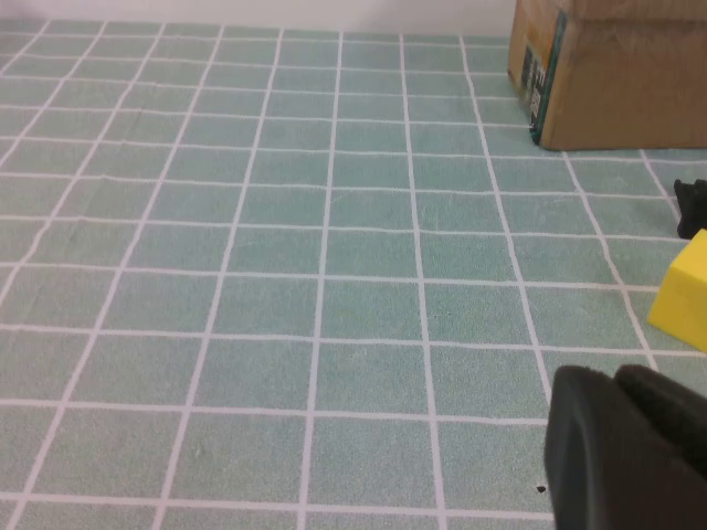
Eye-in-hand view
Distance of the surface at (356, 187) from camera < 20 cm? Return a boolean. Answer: false
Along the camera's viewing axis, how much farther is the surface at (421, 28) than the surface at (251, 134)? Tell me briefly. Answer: Around 12.3 cm, I think.
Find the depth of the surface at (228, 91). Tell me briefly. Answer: Somewhere near 46.7 cm.
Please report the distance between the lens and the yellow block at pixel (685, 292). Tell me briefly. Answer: Roughly 28.6 cm from the viewpoint.
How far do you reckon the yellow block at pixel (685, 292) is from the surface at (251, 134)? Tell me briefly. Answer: It's about 26.5 cm.
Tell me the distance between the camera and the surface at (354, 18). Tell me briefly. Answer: Depth: 54.4 cm.
